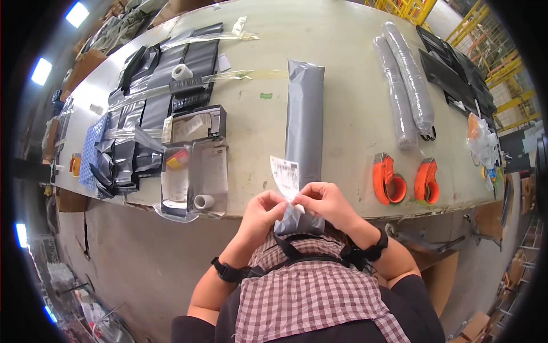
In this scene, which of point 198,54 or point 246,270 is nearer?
point 246,270

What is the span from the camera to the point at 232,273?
0.969 ft

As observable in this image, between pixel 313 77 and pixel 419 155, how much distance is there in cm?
47.4

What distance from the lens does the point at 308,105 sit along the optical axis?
1.503 feet

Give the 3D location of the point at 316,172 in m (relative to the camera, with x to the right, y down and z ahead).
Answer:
(0.095, -0.016, 0.461)

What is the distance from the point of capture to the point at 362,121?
1.704 feet

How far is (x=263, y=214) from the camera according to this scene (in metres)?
0.310

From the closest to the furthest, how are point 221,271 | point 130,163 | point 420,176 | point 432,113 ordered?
point 221,271 < point 432,113 < point 420,176 < point 130,163

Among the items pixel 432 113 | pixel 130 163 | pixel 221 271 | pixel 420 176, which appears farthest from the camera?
pixel 130 163

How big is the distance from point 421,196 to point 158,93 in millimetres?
1071

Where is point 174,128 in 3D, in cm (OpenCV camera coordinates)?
(-37.0, -17.6, 51.6)

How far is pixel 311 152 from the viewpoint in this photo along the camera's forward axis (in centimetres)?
45.7

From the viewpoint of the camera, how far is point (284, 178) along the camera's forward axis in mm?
394

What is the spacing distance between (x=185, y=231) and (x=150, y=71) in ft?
4.286

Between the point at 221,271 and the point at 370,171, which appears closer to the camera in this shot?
the point at 221,271

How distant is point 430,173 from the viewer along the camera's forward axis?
440 mm

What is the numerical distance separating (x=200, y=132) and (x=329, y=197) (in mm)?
449

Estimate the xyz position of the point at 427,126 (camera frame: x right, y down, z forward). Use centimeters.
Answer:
(46.0, -16.4, 38.7)

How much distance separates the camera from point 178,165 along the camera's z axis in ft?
1.627

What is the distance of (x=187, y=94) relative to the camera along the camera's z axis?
1.741ft

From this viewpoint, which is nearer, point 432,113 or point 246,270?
point 246,270

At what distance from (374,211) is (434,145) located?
420 mm

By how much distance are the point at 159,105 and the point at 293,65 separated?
526 millimetres
